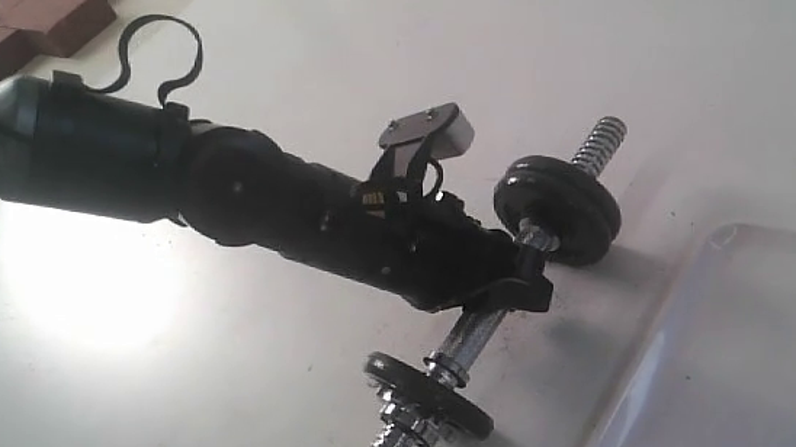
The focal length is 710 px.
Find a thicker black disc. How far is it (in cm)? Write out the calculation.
Location: (559, 211)
Endpoints: (505, 172), (610, 244)
Size in the image = √((610 − 505)² + (244 − 172)²) = 127 px
Physical size ≈ 8.4 cm
Distance = focal length × physical size ÷ size in the image = 710 × 8.4 ÷ 127 = 47.0 cm
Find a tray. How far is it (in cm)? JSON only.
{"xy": [763, 421], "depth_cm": 41.6}
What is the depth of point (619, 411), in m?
0.448
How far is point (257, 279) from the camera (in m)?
0.648
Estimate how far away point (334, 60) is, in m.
0.863
